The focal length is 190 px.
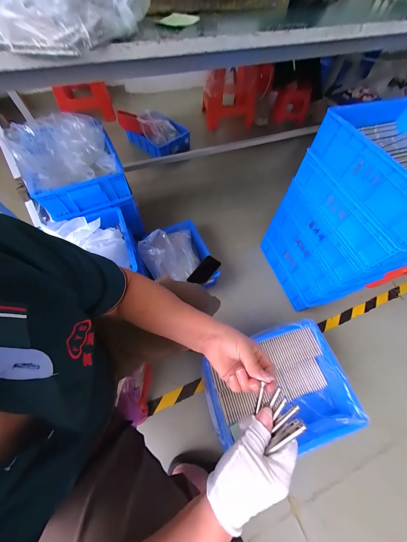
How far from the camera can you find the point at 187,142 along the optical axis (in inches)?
54.87

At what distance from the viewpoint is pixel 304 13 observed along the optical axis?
559mm

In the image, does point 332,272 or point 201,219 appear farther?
point 201,219

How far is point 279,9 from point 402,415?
1.38 meters

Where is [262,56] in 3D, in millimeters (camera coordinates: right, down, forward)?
(142, -516, 451)

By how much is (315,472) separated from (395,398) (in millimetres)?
424

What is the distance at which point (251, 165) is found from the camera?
122.4 centimetres

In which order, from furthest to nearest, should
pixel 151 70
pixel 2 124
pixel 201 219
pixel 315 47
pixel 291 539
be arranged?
pixel 201 219, pixel 2 124, pixel 291 539, pixel 315 47, pixel 151 70

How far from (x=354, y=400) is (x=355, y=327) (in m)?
0.48

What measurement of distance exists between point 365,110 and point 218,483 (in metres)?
0.90

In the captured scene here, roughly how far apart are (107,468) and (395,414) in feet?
3.24

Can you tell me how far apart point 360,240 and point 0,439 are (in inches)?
28.93

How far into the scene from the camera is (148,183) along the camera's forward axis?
1.19 metres

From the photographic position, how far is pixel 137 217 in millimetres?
837

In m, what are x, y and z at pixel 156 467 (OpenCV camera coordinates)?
(-0.096, 0.398, 0.380)

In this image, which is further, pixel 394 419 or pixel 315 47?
pixel 394 419

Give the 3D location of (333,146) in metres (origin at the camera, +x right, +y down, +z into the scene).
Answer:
(0.364, -0.348, 0.524)

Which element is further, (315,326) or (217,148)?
(217,148)

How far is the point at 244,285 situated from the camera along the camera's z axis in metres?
1.02

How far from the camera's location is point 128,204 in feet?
2.45

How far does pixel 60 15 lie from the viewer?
0.25 metres

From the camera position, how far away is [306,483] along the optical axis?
0.64 meters

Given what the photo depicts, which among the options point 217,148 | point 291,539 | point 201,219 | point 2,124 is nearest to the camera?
point 291,539
